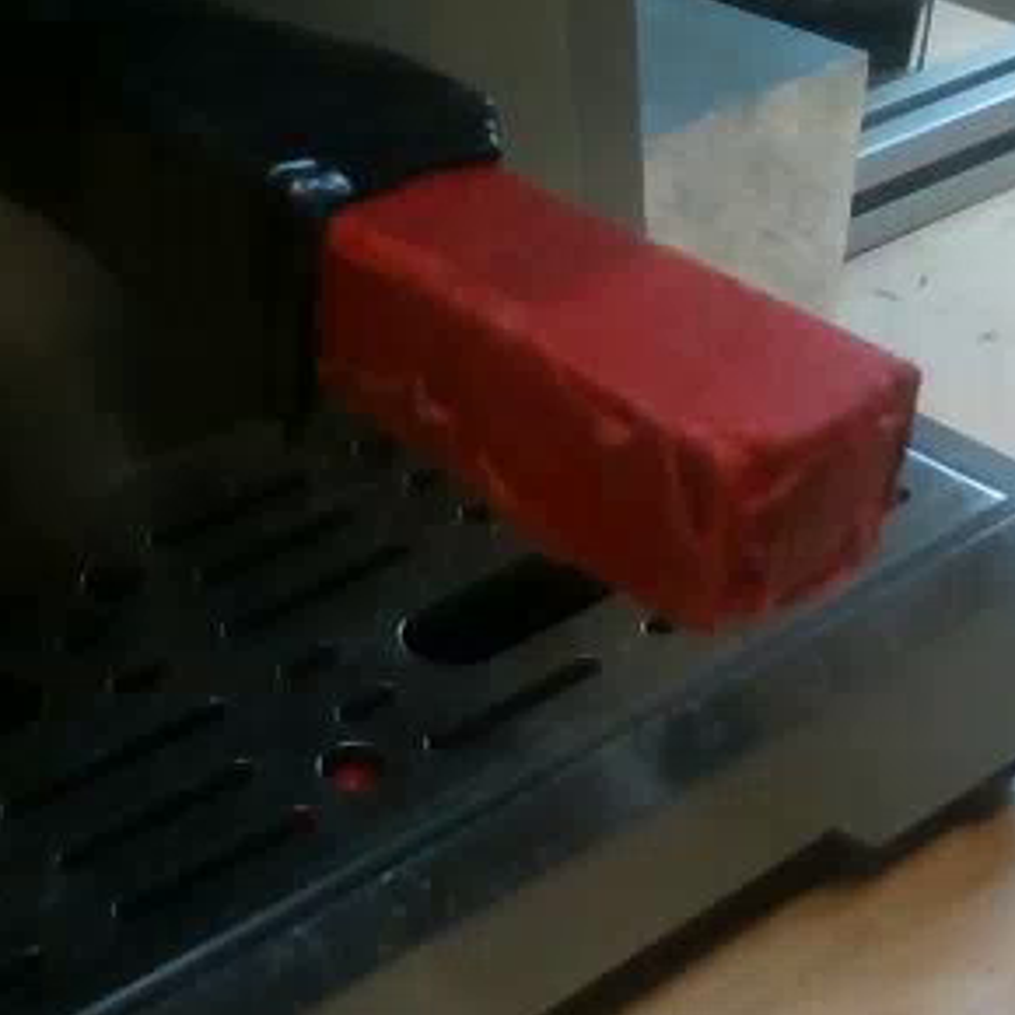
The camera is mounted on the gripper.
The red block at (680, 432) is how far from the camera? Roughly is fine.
The camera is 6 in from the red block at (680, 432).
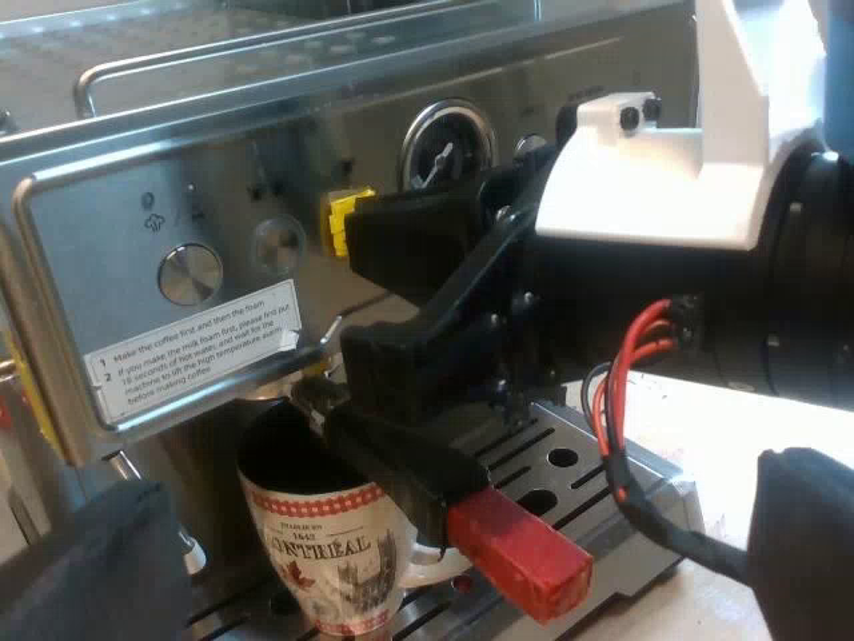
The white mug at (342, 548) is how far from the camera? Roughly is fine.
The camera is 14 in from the white mug at (342, 548).
